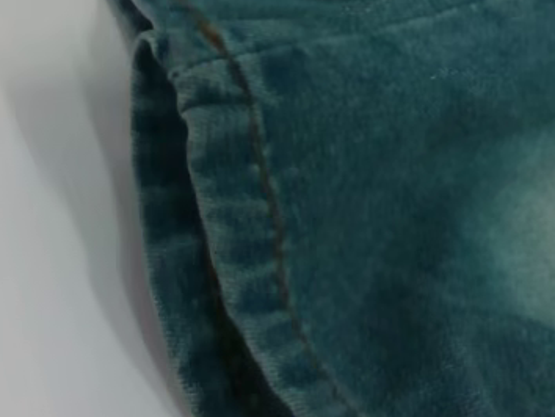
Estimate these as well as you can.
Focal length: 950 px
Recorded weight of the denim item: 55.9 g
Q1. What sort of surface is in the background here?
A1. It is a plain, pale grey or white surface with soft shadows on it.

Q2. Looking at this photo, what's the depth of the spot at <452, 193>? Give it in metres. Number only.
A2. 0.244

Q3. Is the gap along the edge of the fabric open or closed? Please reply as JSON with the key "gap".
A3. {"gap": "open"}

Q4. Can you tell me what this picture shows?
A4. It is a close-up of a piece of blue-green denim with a puckered, stitched edge, lying against a pale background.

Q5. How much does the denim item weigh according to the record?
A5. 55.9 g

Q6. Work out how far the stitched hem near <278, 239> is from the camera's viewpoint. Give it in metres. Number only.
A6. 0.210

